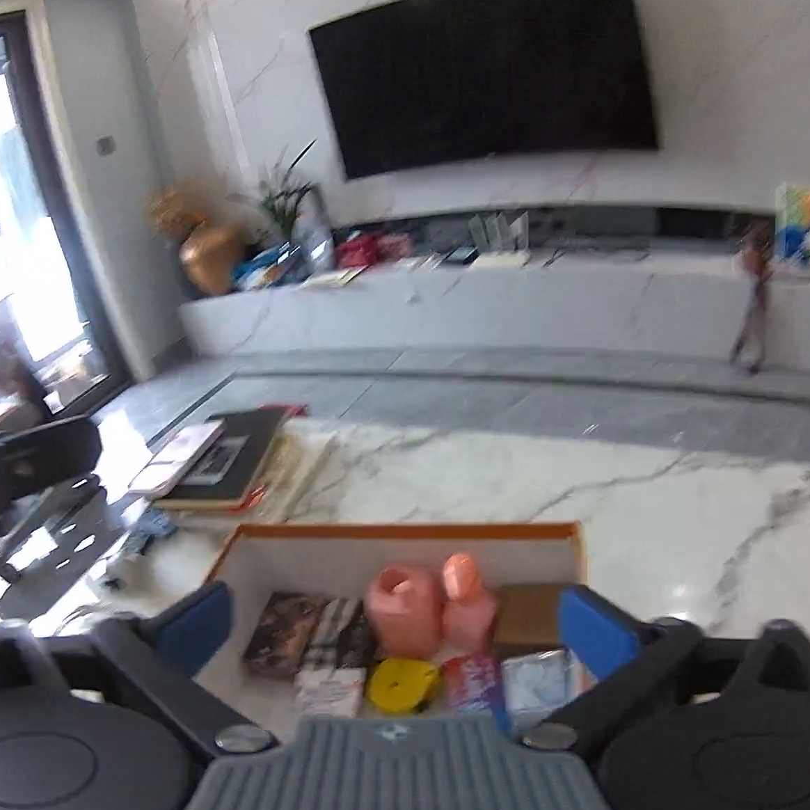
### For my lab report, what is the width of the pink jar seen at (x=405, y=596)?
It measures about 2.4 inches.

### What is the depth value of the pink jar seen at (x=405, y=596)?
16.0 inches.

